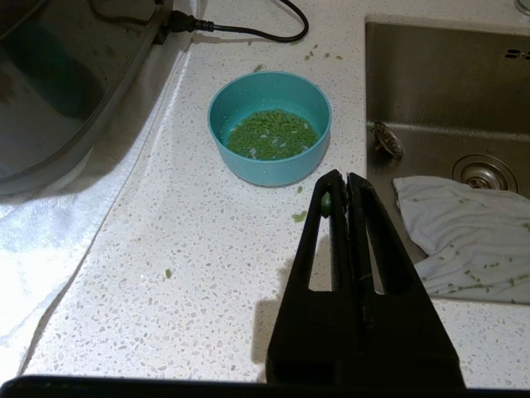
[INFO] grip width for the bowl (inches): 4.1
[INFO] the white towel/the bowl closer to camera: bowl
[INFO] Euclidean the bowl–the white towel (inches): 14.7
